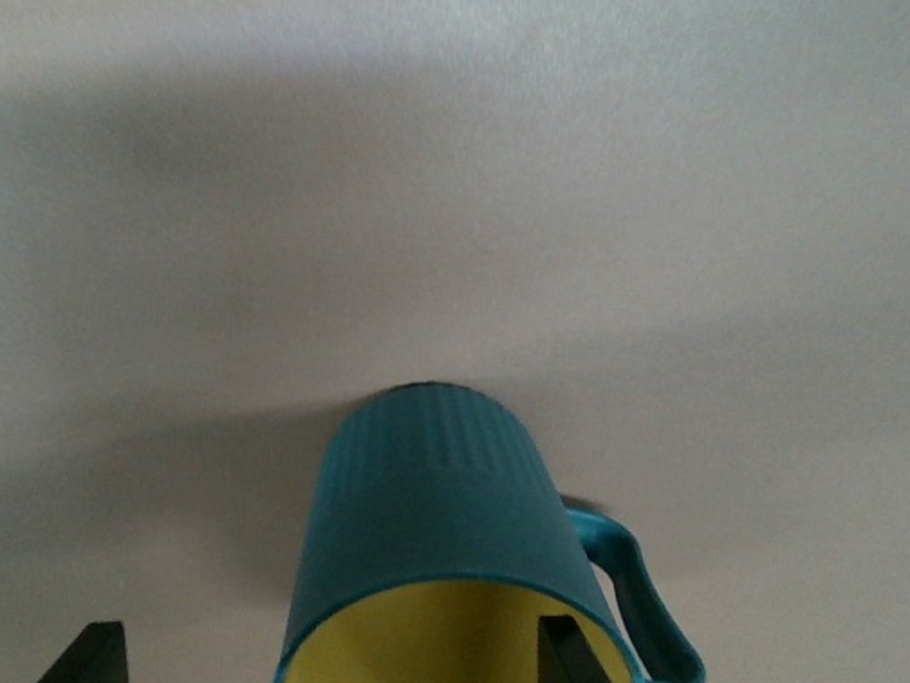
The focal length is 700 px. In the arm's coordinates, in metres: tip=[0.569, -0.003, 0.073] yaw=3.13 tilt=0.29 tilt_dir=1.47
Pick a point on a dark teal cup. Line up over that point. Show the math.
Dark teal cup: pixel (443, 537)
Where the gripper would land: (352, 466)
Offset right in the image ≈ 0.025 m
Offset up in the image ≈ 0.026 m (measured parallel to the ground, though from here the point appears below the landing spot)
Image right, in the arm's axes = (cos(yaw), sin(yaw)) = (cos(3.13), sin(3.13)) = (-1.000, 0.012)
Image up, in the arm's axes = (-sin(yaw), cos(yaw)) = (-0.012, -1.000)
Move = offset right · image right + offset up · image up = 0.025 · (-1.000, 0.012) + 0.026 · (-0.012, -1.000) = (-0.025, -0.026) m
New position = tip + move = (0.569, -0.003) + (-0.025, -0.026) = (0.544, -0.029) m
Distance to move = √((-0.025)² + (-0.026)²) = 0.036 m
Lined up already (within 0.02 m)? 0.036 ≥ 0.02, so no
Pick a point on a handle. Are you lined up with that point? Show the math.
Handle: pixel (672, 660)
Where the gripper would land: (352, 466)
Offset right in the image ≈ 0.089 m
Offset up in the image ≈ -0.028 m
Image right, in the arm's axes = (cos(yaw), sin(yaw)) = (cos(3.13), sin(3.13)) = (-1.000, 0.012)
Image up, in the arm's axes = (-sin(yaw), cos(yaw)) = (-0.012, -1.000)
Move = offset right · image right + offset up · image up = 0.089 · (-1.000, 0.012) + (-0.028) · (-0.012, -1.000) = (-0.089, 0.029) m
New position = tip + move = (0.569, -0.003) + (-0.089, 0.029) = (0.480, 0.026) m
Distance to move = √((-0.089)² + 0.029²) = 0.094 m
Lined up (within 0.02 m)? 0.094 ≥ 0.02, so no
